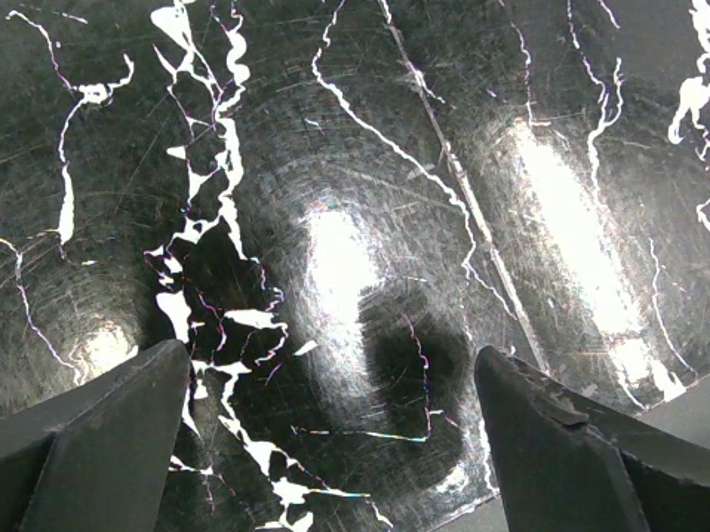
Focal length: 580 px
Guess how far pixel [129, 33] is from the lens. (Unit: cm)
About 14.9 centimetres.
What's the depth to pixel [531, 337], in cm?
16.6 centimetres or so.
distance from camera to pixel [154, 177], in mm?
150 millimetres, roughly.
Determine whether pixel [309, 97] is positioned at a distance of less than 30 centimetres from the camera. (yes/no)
Yes
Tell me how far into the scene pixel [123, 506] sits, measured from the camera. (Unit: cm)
About 10.5 centimetres from the camera.
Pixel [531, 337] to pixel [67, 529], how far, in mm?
Estimated: 127 millimetres.
